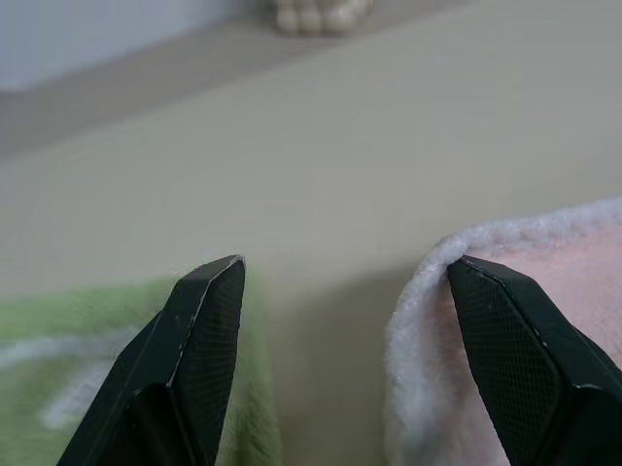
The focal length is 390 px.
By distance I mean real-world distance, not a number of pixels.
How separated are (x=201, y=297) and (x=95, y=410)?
0.96 inches

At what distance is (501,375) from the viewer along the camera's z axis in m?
0.074

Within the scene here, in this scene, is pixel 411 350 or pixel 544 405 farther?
pixel 411 350

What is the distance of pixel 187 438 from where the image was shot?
0.063 meters

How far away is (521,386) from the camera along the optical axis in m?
0.068

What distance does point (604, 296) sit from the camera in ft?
0.353

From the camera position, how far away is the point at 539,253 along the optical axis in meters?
0.105

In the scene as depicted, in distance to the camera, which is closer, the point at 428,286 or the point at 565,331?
the point at 565,331

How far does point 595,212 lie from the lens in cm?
10.4

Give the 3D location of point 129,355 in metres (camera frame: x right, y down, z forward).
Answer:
(-0.030, 0.020, 0.064)

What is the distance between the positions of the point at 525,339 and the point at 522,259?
4.5cm

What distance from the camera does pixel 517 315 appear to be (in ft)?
0.226

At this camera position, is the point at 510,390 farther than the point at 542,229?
No

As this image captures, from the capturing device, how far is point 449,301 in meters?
0.097

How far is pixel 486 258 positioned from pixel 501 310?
0.030 m

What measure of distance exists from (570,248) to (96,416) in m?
0.119

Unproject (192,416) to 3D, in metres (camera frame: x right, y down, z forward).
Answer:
(-0.020, 0.031, 0.064)

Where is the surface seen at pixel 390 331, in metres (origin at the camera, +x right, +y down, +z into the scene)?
(0.019, 0.023, 0.092)

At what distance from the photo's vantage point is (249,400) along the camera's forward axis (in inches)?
4.47

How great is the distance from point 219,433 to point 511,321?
0.059 metres
